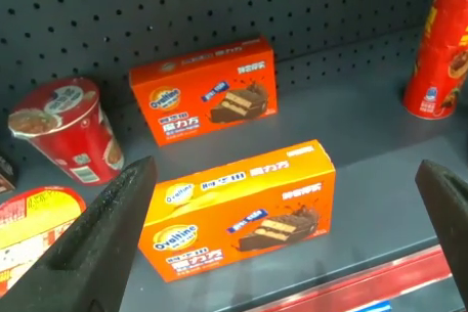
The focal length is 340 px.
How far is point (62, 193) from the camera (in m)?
0.276
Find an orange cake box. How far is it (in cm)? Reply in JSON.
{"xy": [238, 210], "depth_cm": 27.8}
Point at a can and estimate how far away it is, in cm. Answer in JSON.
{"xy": [58, 119], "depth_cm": 34.7}
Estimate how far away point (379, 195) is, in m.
0.379
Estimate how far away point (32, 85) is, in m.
0.388
